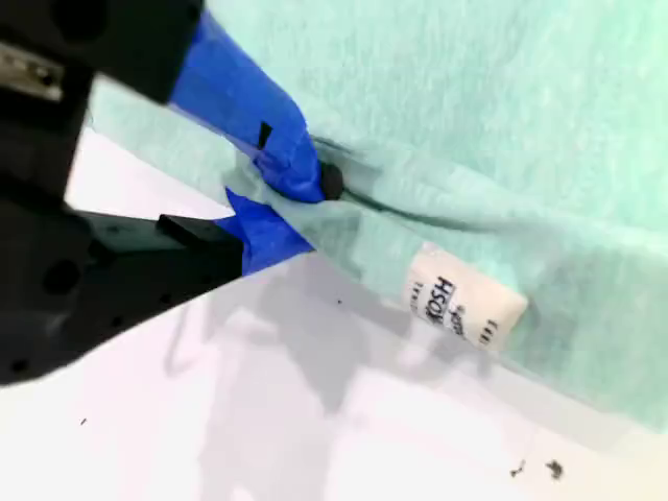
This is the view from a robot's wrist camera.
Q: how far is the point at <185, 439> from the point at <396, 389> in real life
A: Around 89 mm.
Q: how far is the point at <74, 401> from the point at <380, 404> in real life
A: Around 163 mm.
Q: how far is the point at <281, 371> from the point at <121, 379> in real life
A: Around 91 mm.
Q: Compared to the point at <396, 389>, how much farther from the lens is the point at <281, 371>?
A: 22 mm, approximately.
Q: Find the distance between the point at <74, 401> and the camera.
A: 192 mm from the camera.
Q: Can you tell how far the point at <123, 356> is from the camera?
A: Close to 177 mm.
